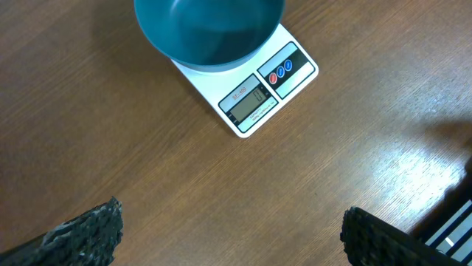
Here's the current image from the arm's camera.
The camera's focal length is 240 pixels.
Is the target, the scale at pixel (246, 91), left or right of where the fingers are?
Right.

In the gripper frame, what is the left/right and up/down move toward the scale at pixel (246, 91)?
1.4 cm to the right, 2.4 cm down.

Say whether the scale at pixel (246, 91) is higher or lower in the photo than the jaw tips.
Higher.

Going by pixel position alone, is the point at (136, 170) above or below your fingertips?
Above.

